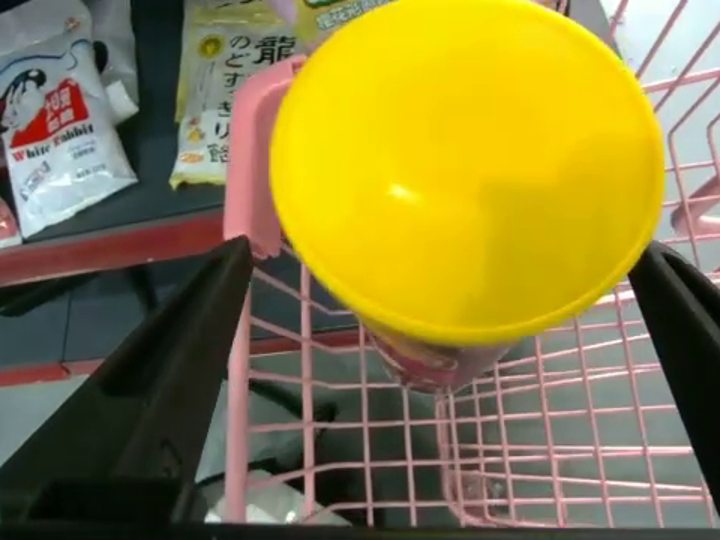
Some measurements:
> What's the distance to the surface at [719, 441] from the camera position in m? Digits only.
0.080
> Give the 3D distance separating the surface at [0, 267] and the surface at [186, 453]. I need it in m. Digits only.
0.567
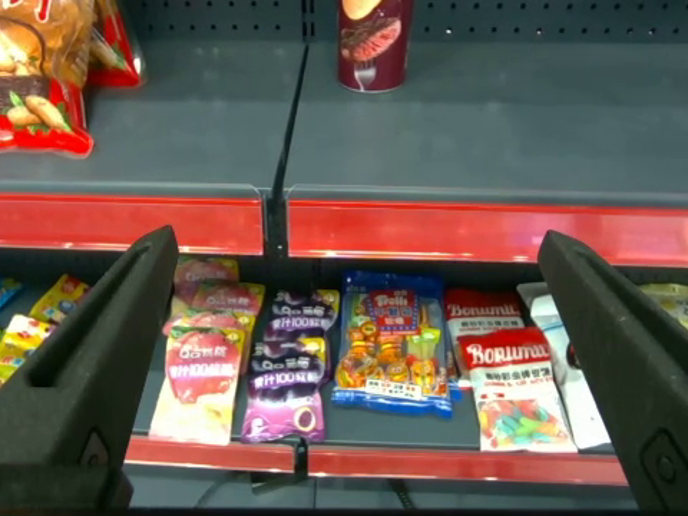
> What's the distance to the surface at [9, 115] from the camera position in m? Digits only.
0.357
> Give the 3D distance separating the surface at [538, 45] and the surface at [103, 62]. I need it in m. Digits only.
0.451
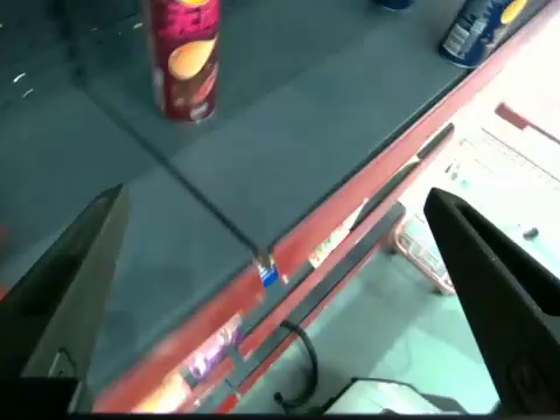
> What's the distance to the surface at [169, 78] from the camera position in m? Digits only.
0.365
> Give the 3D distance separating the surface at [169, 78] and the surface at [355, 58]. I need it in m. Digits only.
0.292
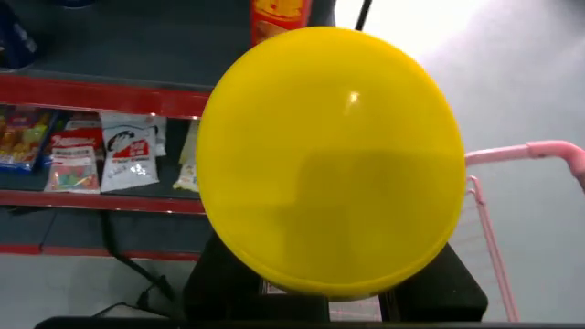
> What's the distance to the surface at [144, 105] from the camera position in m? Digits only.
0.410
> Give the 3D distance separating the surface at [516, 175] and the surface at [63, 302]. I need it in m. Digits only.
2.100
